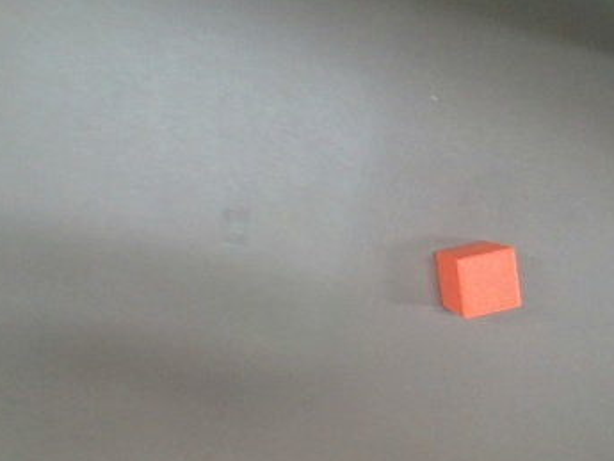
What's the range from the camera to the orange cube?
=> 55.2 cm
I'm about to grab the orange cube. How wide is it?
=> 6.6 cm
